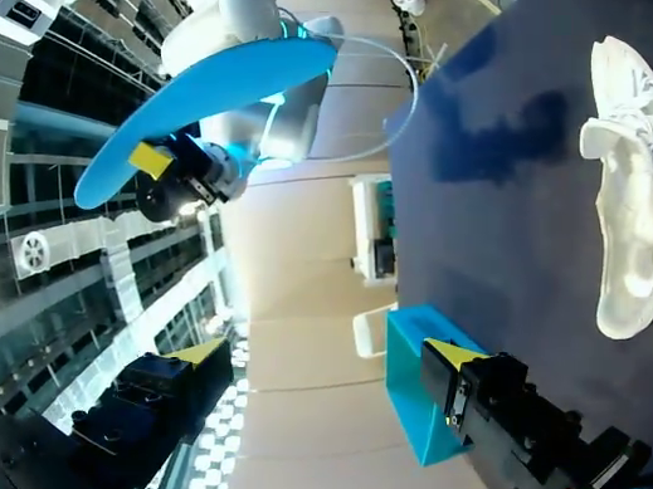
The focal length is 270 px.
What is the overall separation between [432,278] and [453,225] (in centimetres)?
20.3

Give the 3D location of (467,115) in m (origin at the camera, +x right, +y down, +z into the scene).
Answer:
(0.291, -0.267, 0.447)

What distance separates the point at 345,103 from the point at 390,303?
204.3 centimetres

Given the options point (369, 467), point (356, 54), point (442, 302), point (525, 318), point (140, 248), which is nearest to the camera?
point (525, 318)

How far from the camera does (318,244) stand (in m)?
2.498

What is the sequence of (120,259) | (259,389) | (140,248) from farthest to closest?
(140,248) > (120,259) > (259,389)

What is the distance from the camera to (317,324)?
108.57 inches

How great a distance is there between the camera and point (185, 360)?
0.244 feet

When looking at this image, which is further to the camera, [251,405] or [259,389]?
[259,389]

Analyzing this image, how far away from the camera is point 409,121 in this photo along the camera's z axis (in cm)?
74.2

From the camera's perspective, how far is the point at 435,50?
5.128 ft

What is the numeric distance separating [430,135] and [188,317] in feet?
23.368

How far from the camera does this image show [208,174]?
0.990 ft

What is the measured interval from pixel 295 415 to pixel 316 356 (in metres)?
0.677

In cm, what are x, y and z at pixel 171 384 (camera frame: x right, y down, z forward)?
(-4.4, 4.0, 5.9)

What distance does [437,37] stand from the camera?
1.482 m

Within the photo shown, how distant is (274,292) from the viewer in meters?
2.667

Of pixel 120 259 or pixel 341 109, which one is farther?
pixel 120 259

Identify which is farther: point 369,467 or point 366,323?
point 366,323

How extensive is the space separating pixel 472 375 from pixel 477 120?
1.691ft

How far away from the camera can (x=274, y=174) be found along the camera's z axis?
2.240m

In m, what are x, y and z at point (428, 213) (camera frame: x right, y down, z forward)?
(0.291, -0.090, 0.719)

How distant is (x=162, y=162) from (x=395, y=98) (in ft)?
7.544
